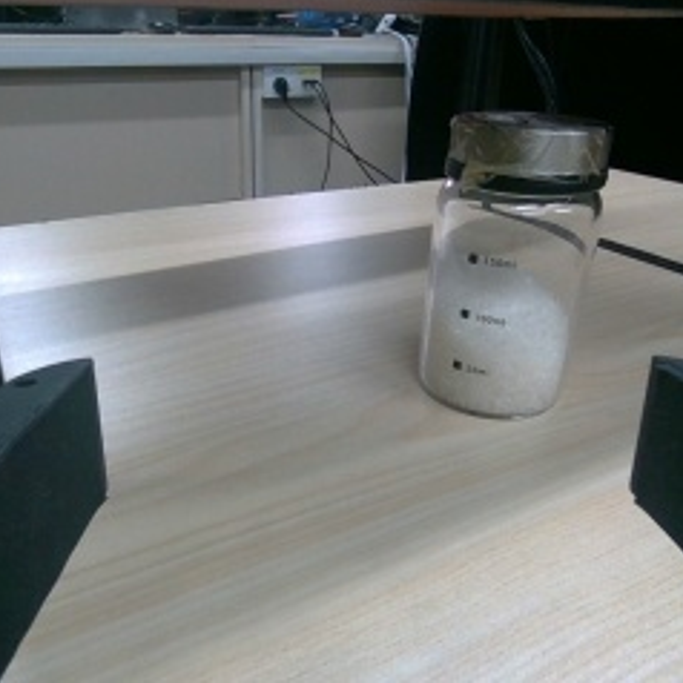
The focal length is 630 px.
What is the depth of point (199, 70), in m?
1.448
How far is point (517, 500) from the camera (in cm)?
24.4
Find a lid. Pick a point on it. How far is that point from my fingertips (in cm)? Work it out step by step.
Where the fingertips would meet: pixel (368, 380), depth: about 11.4 cm
Lid: pixel (520, 150), depth: about 24.9 cm
Forward = object depth - fingertip depth = 24.9 - 11.4 = 13.5 cm
Right of the fingertips: about 7.3 cm
Down from the fingertips: about -8.3 cm
Total distance = sqrt(forward^2 + right^2 + down^2) = sqrt(13.5^2 + 7.3^2 + (-8.3)^2) = 17.4 cm
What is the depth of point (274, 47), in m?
1.492
